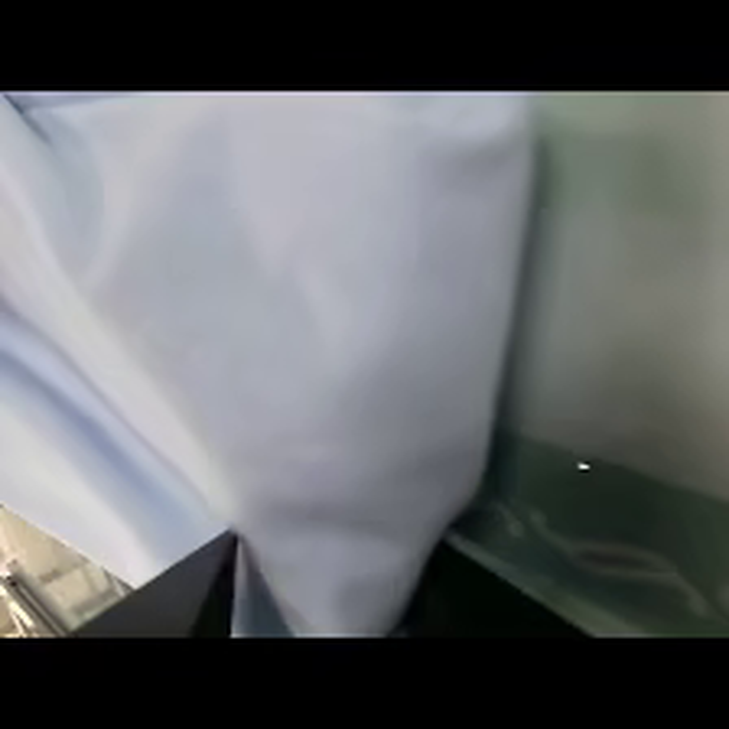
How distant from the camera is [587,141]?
4.38 inches

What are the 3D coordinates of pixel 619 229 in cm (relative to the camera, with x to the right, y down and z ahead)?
(4.7, -2.7, 11.5)

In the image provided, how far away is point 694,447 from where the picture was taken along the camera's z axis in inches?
4.77

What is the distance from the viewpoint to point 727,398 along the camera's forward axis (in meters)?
0.112

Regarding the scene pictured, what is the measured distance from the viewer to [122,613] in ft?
0.454

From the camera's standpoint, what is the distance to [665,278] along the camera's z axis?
112 mm

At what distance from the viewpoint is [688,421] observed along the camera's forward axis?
0.120m

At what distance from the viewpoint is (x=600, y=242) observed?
0.390 feet

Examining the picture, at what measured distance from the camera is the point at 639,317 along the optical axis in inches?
4.70

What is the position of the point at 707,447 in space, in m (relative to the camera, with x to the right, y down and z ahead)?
(0.062, 0.007, 0.119)

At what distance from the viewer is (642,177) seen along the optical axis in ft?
0.352
